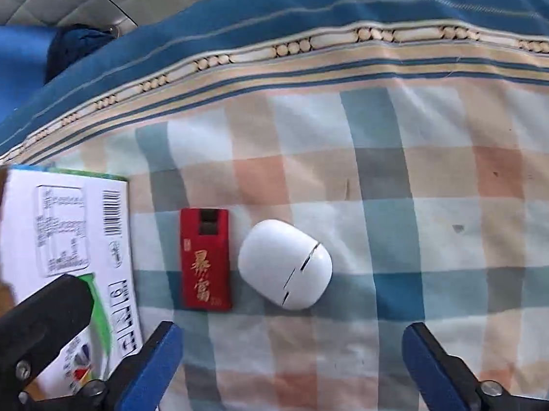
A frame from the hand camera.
For a robot that picked up the red flat box at 205,259, which way would it carry it to reach the checked cloth at 440,229, left or right in the frame?
=> right
To reach the checked cloth at 440,229, which way would the white rounded case at 285,264 need to slide across the image, right or left?
=> right
Is the white rounded case at 285,264 less wide than 4 centimetres?
=> no
